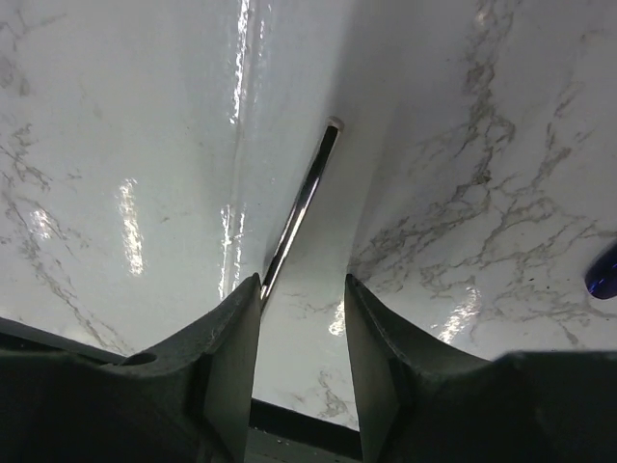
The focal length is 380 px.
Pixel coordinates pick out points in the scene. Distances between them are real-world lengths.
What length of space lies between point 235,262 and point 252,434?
6.42 inches

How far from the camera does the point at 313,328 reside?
174 millimetres

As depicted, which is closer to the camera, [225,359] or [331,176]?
[225,359]

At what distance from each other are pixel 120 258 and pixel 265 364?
3.59 inches

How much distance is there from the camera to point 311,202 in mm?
130

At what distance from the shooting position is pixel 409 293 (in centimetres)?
14.8

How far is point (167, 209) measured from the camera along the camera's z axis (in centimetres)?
14.7

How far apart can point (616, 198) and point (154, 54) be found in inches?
5.50

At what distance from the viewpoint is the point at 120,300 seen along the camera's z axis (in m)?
0.194

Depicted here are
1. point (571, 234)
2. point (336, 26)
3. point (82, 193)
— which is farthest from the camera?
point (82, 193)

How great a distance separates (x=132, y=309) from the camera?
0.196 metres

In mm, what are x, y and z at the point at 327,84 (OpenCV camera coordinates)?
(6, -41, 104)

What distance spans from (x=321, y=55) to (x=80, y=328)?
0.694 feet

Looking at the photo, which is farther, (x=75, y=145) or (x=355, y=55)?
(x=75, y=145)

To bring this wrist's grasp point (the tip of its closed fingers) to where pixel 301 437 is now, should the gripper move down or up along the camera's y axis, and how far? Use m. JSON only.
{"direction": "down", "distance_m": 0.117}

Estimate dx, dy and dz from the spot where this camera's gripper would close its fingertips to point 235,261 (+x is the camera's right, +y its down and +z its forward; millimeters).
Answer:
(-28, -9, 8)

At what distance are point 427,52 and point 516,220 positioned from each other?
60 millimetres

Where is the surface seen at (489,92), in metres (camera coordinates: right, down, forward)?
(0.047, -0.036, 0.097)

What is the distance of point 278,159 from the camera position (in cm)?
12.3

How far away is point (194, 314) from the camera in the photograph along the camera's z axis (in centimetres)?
18.7

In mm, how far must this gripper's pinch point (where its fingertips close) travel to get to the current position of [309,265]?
8

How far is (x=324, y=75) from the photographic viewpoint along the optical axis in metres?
0.103

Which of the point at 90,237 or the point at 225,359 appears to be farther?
the point at 90,237

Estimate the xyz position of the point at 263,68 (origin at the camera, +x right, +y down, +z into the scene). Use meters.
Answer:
(-0.012, -0.046, 0.105)

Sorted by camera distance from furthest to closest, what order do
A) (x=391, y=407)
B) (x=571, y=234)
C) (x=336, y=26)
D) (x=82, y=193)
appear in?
1. (x=82, y=193)
2. (x=571, y=234)
3. (x=336, y=26)
4. (x=391, y=407)

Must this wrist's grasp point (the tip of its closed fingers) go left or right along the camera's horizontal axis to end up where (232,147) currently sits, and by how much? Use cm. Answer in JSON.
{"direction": "left", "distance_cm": 2.2}

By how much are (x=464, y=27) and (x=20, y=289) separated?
244mm
